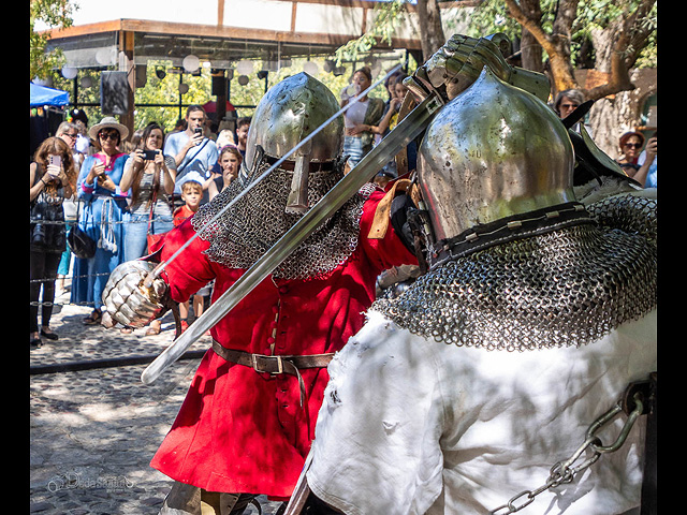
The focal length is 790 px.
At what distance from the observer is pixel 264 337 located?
2939mm

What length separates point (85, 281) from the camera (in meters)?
8.83

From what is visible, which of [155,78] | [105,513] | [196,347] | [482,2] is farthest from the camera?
[155,78]

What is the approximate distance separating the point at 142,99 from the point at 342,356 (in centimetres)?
3357

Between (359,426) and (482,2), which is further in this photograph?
(482,2)

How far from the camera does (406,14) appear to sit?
44.6ft

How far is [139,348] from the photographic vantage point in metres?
7.62

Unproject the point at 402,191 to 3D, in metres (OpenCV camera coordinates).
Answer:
(0.20, -0.22, 2.66)

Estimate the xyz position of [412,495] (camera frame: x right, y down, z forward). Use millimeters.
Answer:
(142, 487, 1627)

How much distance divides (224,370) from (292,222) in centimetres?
61

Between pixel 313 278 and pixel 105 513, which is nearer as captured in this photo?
pixel 313 278

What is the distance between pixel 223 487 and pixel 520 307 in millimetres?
1519

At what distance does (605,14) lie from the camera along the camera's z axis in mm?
10812

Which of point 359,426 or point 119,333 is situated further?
point 119,333

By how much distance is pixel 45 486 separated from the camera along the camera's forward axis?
448 cm

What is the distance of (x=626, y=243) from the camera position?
5.95 feet

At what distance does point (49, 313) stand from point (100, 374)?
1.50m

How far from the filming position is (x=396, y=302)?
174 centimetres

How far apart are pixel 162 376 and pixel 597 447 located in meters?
5.55

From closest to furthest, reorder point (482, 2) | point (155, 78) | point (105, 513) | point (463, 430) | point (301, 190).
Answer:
point (463, 430) → point (301, 190) → point (105, 513) → point (482, 2) → point (155, 78)

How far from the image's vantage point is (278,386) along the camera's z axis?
294cm

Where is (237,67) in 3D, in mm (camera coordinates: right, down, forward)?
(-1953, -3519, 14672)

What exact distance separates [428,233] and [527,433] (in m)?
0.55
